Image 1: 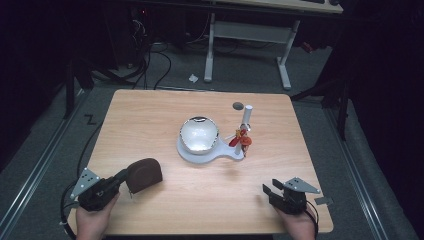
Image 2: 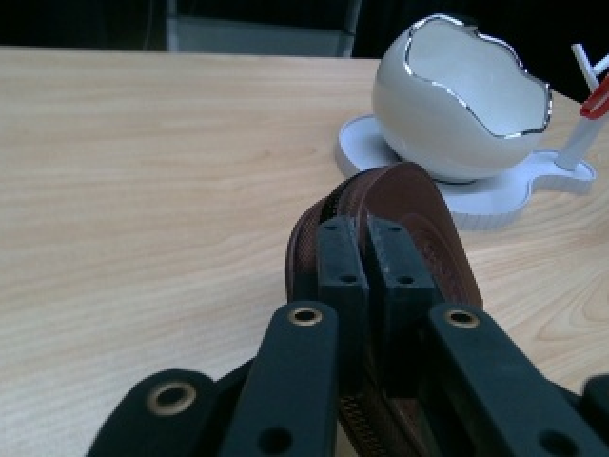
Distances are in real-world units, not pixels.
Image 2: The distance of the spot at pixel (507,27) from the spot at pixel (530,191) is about 125.3 cm.
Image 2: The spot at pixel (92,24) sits 136.4 cm from the camera.
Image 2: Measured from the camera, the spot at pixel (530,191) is 33.5 cm away.
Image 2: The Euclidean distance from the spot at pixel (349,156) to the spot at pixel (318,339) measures 27.6 cm.
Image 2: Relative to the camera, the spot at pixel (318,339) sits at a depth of 6.6 cm.
